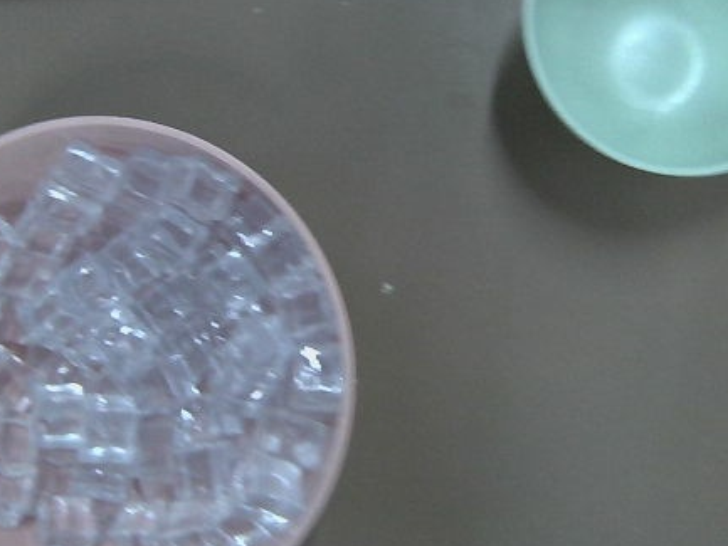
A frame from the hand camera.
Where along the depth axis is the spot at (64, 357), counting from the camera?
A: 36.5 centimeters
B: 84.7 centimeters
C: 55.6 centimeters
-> A
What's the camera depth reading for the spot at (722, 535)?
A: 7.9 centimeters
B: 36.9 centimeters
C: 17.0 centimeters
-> B
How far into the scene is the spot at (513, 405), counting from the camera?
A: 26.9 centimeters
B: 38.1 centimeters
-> B
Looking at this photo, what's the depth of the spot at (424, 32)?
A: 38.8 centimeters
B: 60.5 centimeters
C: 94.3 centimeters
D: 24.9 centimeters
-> A
